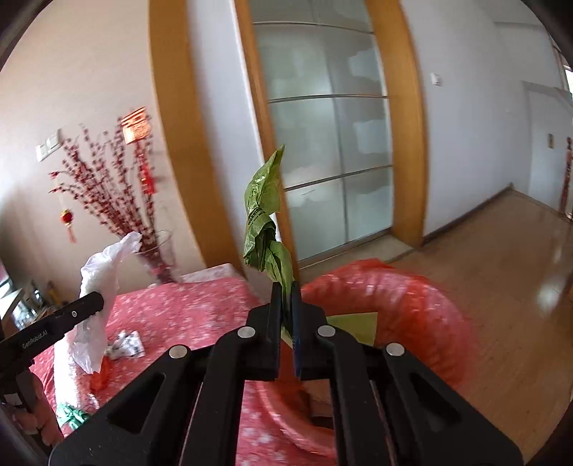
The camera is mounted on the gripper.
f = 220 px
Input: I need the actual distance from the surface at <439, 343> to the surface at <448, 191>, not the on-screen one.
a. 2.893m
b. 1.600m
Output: b.
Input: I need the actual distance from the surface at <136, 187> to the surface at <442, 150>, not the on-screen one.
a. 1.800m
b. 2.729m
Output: a.
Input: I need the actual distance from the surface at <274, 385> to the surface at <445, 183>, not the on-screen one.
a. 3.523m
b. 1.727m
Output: b.
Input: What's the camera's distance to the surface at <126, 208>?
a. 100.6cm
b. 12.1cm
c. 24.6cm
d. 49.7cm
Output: d.
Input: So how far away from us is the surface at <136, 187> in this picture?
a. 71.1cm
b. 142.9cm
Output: a.
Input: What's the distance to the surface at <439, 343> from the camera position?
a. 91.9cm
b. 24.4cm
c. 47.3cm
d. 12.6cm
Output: b.
